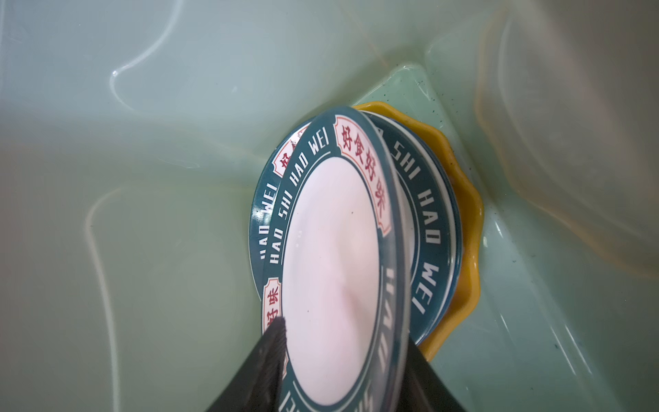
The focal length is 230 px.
[request] Where would you grab the yellow scalloped plate at 467,250, its left or right side, to pull it in toward the middle of the image?
[reply] left
[request] If each half of the frame held a separate inventory, which half's inventory, left or right, would contain the yellow scalloped plate at 467,250?
[reply] right
